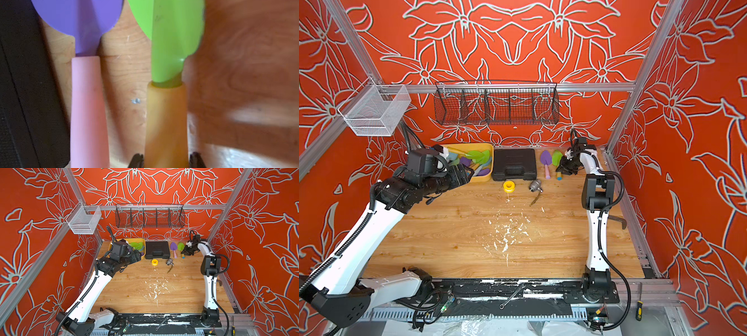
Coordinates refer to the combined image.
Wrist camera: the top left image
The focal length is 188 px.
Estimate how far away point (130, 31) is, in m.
0.112
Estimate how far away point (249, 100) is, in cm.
8.4
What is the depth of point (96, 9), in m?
0.117
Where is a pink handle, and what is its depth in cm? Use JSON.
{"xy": [87, 126], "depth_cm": 12.0}
